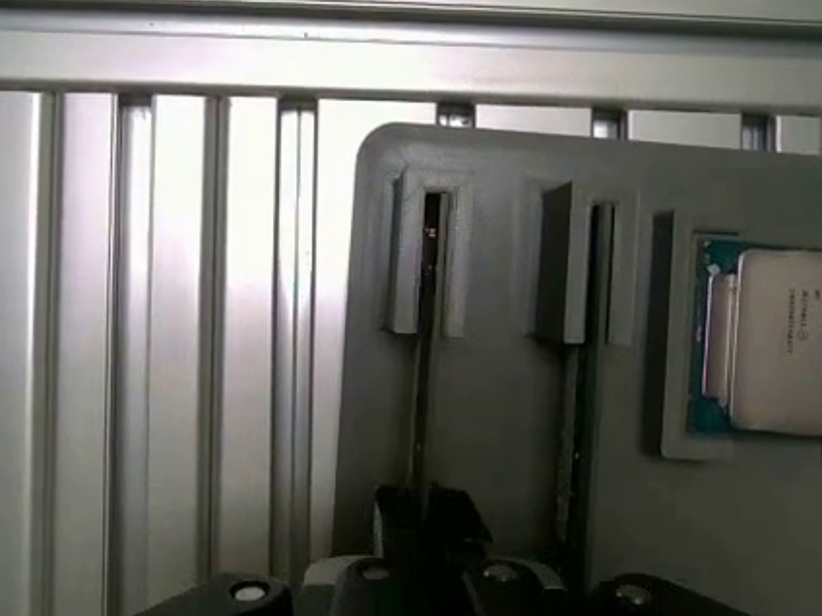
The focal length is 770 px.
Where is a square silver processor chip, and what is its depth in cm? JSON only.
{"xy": [803, 341], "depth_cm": 17.3}
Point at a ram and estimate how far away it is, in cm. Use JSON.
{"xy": [425, 338], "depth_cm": 17.2}
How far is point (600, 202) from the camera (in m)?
0.166
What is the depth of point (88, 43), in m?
0.188
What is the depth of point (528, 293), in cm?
18.3
